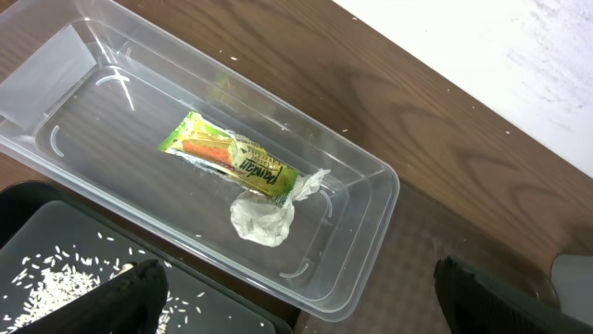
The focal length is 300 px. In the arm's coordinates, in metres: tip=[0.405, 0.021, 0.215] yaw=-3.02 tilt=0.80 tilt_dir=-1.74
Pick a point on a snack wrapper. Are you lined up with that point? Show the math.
Snack wrapper: pixel (232, 160)
Going straight down, the gripper lands at: (235, 265)
Gap right in the picture ≈ -0.010 m
Gap up in the picture ≈ 0.098 m
Picture right, in the arm's axes = (cos(yaw), sin(yaw)) = (cos(-3.02), sin(-3.02)) = (-0.993, -0.121)
Picture up, in the arm's axes = (-sin(yaw), cos(yaw)) = (0.121, -0.993)
Move = gap right × picture right + gap up × picture up = -0.010 × (-0.993, -0.121) + 0.098 × (0.121, -0.993) = (0.022, -0.096) m
New position = tip + move = (0.405, 0.021) + (0.022, -0.096) = (0.427, -0.075) m
Length of the move = √(0.022² + (-0.096)²) = 0.098 m
Lined up (within 0.02 m)? 0.098 ≥ 0.02, so no
